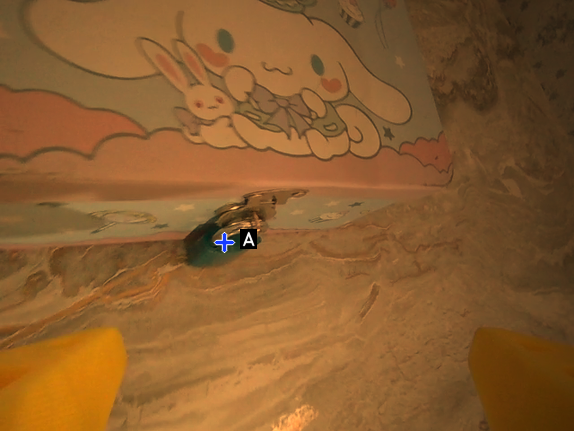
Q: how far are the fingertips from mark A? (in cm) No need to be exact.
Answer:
roughly 6 cm
